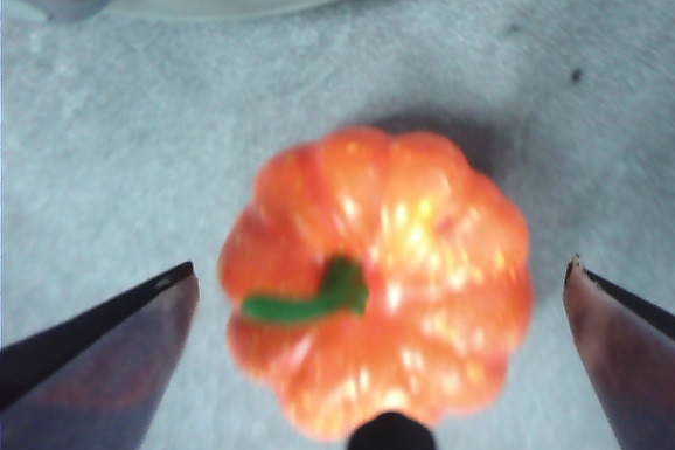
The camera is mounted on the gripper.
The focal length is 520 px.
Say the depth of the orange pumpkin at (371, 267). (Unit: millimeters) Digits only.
123
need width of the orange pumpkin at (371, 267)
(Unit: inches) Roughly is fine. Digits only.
3
